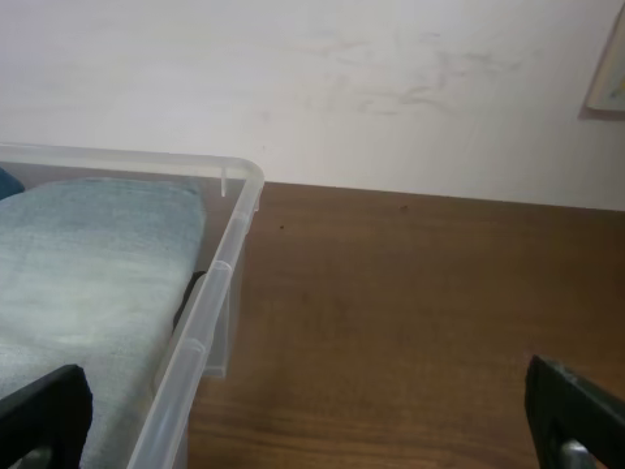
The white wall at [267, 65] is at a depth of 55.4 cm.
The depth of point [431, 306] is 40.7 cm.
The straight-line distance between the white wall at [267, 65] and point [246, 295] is 32.1 cm.
